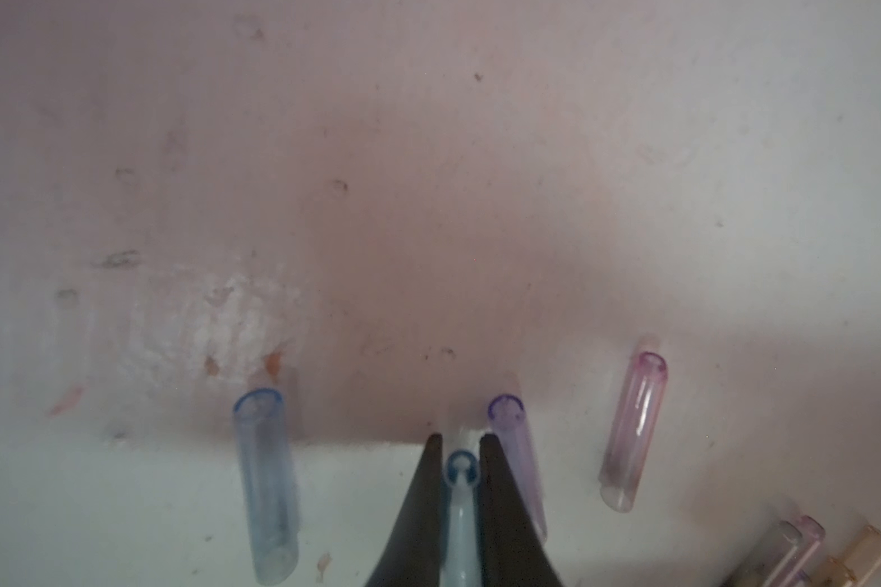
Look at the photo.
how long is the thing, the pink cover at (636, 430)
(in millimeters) 52
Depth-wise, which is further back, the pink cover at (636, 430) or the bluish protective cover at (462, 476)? pink cover
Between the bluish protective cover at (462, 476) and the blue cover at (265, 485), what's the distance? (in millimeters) 49
